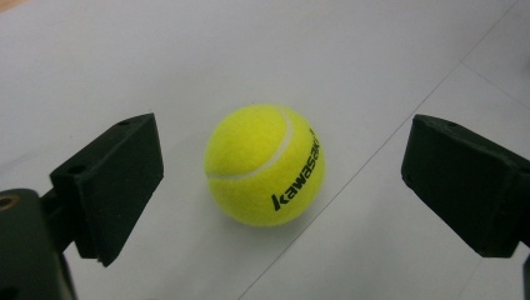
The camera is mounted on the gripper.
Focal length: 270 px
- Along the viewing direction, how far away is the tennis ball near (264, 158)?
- 12.3cm
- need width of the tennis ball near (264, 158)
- 6.0cm
